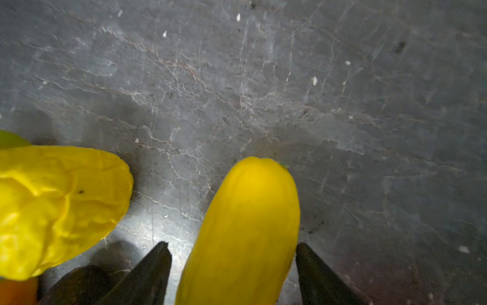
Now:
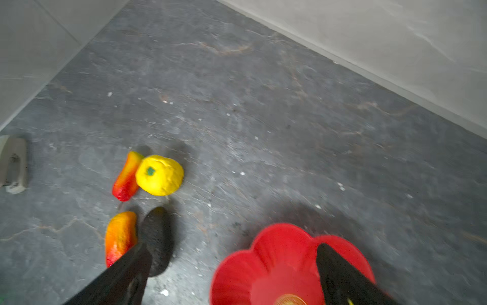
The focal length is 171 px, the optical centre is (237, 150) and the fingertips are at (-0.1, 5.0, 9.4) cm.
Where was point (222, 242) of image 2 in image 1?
out of view
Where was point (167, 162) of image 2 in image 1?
[49, 179]
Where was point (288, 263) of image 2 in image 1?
out of view
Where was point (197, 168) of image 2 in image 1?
[167, 163]
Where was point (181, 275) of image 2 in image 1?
out of view
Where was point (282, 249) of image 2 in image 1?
out of view
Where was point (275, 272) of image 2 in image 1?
out of view
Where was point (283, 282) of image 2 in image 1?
out of view
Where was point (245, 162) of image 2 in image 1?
[284, 145]
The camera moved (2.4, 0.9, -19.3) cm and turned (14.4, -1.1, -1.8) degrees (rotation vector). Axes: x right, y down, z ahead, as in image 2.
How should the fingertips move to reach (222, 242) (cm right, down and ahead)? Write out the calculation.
In image 1: out of view, so can't triangulate
Depth: about 28.4 cm
Right of the camera: about -2.5 cm
Down from the camera: about 14.3 cm
From the fingertips = (right, down, depth) - fingertips = (-2.5, 14.3, 28.4) - (-0.1, 5.0, 9.4) = (-2.4, 9.3, 19.0) cm
Between the fingers? no
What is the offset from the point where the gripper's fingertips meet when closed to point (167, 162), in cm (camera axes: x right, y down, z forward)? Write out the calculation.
In image 1: (49, 179)
Lens distortion: small
Without the rotation = (49, 179) rotated by (-14.4, 1.1, 1.8) degrees = (41, 219)
Disparity in x = 41 - 167 = -126 px
Pixels from centre = 41 - 237 = -196 px
Depth = (focal length * move right - pixels from centre * move ahead) / disparity = (171 * 2.4 - (-196) * (-19.3)) / (-126) = (410.4 - 3782.8) / (-126) = -3372.4 / (-126) = 26.8 cm
Right of the camera: about -10.9 cm
Down from the camera: about 1.7 cm
From the fingertips = (right, down, depth) - fingertips = (-10.9, 1.7, 26.8) - (-0.1, 5.0, 9.4) = (-10.8, -3.3, 17.4) cm
Between the fingers? no
